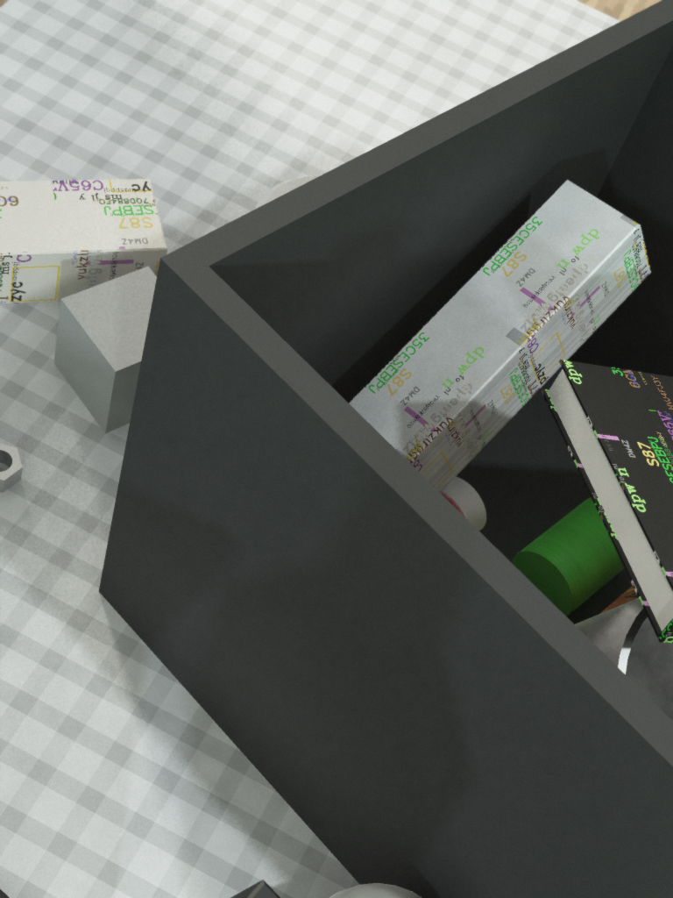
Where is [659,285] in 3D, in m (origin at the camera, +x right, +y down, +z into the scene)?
(0.159, -0.080, 0.733)

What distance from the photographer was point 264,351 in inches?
18.94

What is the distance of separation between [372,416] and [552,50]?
0.45 metres

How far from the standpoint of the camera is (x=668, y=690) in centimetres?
61.1

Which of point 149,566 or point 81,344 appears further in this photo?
point 81,344

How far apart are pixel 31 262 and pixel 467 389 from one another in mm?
244

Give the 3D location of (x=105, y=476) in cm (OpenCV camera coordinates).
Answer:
(-10.9, 1.3, 70.4)

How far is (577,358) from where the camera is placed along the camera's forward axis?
0.80 metres

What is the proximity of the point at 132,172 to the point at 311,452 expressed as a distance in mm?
388

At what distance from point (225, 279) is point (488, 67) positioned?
492mm

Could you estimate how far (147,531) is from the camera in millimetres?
602

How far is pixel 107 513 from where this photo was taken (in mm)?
693

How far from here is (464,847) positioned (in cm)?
53.6

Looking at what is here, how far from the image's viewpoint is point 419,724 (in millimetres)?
517

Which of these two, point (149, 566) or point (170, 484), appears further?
point (149, 566)

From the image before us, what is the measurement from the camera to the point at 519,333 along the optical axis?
0.62 metres

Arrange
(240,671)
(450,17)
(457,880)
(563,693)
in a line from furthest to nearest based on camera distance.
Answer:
(450,17) > (240,671) > (457,880) > (563,693)
